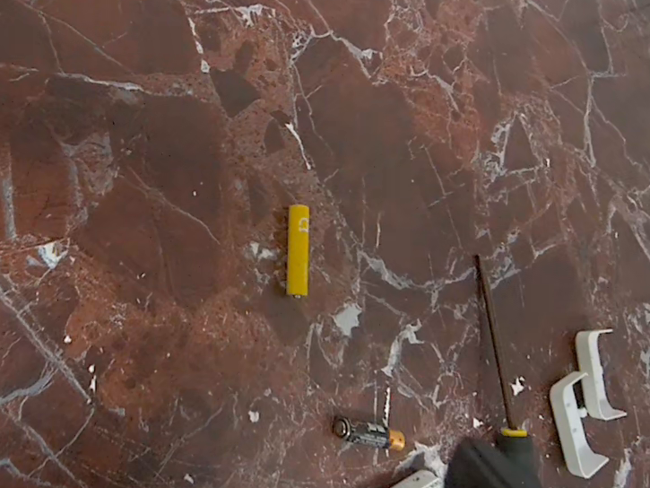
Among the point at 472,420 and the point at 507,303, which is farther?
the point at 507,303

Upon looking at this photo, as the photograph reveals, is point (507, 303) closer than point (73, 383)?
No

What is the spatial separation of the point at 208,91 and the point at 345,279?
0.408 feet

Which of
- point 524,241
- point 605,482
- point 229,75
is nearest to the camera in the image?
point 229,75

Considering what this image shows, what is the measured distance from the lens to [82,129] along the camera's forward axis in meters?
0.244

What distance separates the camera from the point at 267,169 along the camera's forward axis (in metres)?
0.320

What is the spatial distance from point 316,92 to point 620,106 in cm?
38.8

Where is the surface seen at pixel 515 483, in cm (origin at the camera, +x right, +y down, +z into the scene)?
(2.3, 2.8, 9.7)

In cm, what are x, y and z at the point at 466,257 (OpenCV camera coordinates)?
(8.4, 0.5, 43.7)

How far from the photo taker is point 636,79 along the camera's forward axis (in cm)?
66.8

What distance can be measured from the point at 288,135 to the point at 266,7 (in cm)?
6.8

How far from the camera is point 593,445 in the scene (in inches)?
20.46

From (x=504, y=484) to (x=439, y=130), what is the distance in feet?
1.163

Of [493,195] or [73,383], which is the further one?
[493,195]

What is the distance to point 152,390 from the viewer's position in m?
0.263

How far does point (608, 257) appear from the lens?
0.577 meters

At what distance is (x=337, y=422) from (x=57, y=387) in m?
0.152

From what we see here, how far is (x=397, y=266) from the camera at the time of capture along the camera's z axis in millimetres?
386

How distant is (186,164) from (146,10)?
0.241 ft

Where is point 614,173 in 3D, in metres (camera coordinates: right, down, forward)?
(0.234, -0.063, 0.604)

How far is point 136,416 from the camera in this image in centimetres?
25.7

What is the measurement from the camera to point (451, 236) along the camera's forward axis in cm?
42.8

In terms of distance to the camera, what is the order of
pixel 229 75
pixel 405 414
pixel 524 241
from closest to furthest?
pixel 229 75 < pixel 405 414 < pixel 524 241
